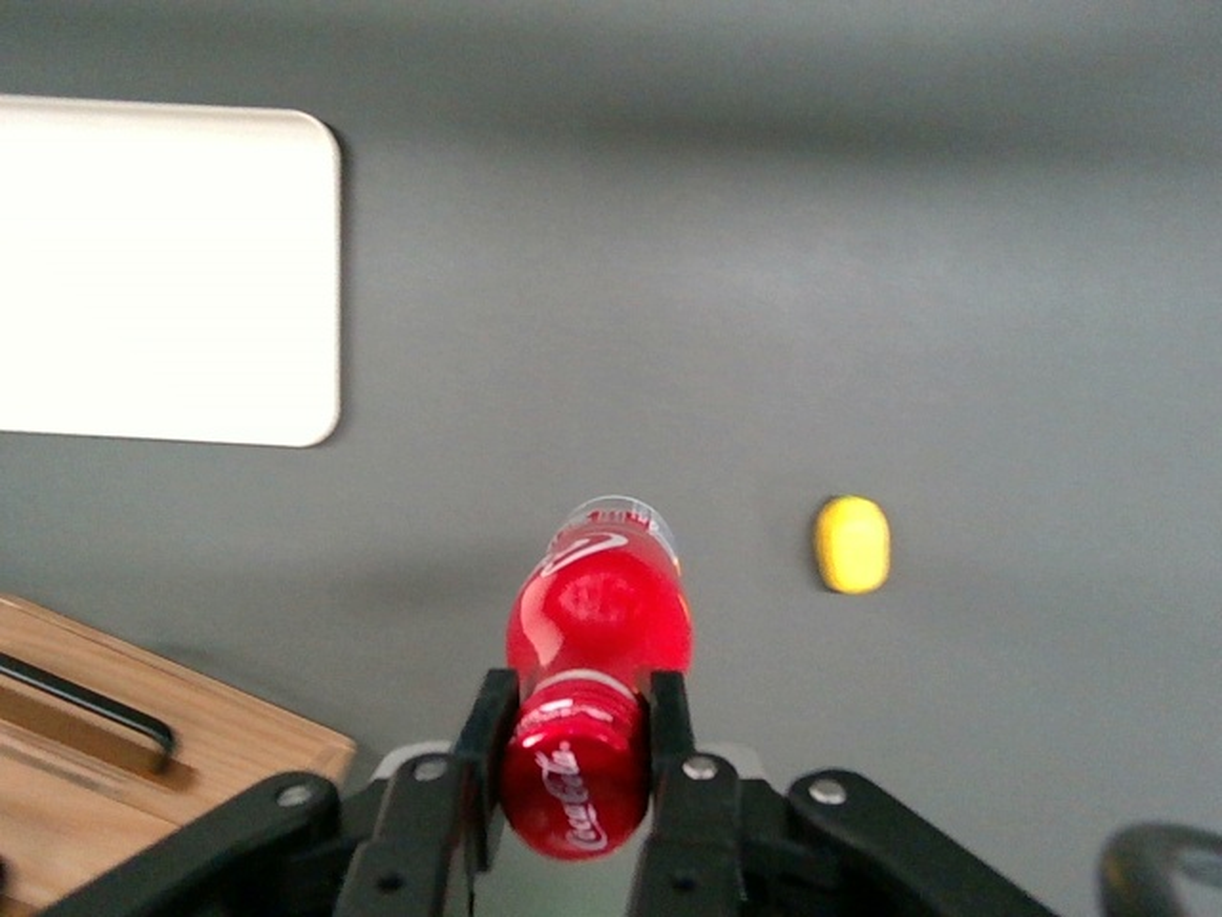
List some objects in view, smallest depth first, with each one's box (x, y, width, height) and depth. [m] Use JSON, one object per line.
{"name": "wooden drawer box", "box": [0, 596, 355, 321], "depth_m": 0.477}
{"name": "yellow oval object", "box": [813, 495, 77, 99], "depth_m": 0.576}
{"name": "white rectangular board", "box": [0, 96, 340, 351], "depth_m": 0.596}

